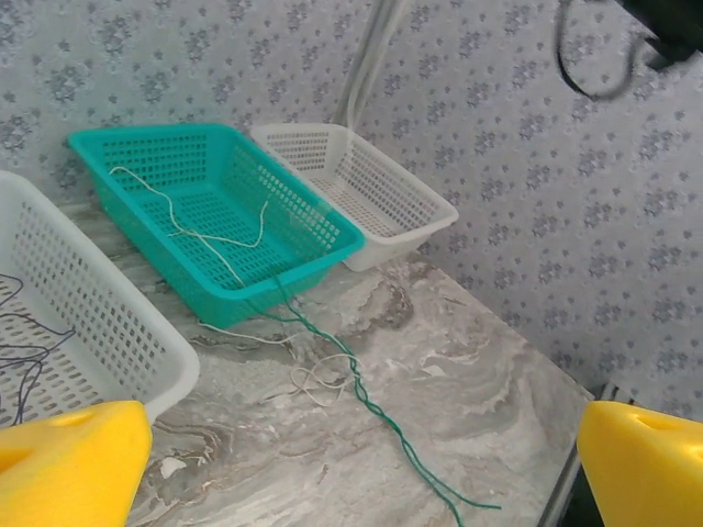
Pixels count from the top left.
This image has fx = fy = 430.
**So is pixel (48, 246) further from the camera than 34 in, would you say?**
No

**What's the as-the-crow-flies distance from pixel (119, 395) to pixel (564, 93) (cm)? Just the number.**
74.7

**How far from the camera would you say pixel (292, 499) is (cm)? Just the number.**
41.5

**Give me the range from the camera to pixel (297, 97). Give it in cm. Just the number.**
83.0

